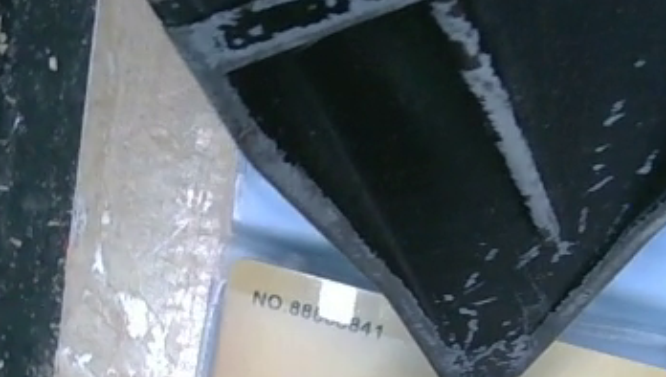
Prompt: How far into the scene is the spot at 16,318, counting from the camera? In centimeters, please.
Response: 19.0

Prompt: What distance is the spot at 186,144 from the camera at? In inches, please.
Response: 6.5

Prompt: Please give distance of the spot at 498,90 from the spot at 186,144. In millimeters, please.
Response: 91

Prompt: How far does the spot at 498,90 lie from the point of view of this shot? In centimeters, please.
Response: 8.5

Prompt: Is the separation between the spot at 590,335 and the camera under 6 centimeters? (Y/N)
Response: N.

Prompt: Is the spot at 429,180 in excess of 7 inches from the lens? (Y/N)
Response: N.

